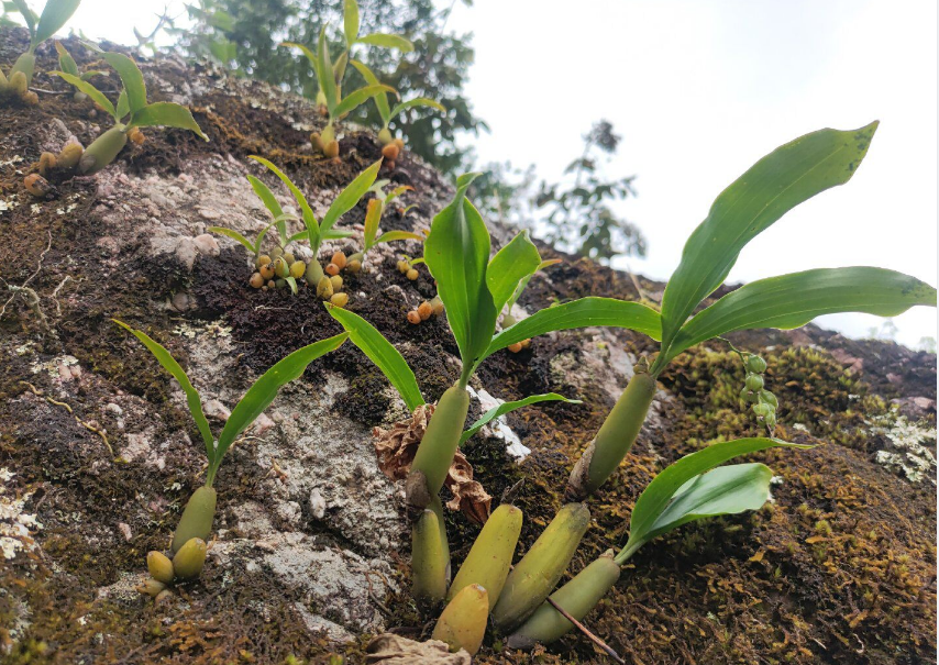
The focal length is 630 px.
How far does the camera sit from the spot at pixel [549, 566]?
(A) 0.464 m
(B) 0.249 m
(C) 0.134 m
B
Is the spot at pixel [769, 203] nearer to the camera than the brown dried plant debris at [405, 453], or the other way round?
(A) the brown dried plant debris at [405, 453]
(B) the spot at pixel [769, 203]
B
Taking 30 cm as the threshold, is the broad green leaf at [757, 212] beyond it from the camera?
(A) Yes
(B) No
B
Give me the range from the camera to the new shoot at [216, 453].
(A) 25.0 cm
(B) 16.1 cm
A
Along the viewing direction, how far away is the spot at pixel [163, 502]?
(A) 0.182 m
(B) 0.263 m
B
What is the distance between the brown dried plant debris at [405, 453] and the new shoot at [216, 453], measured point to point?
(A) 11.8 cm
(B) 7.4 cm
B
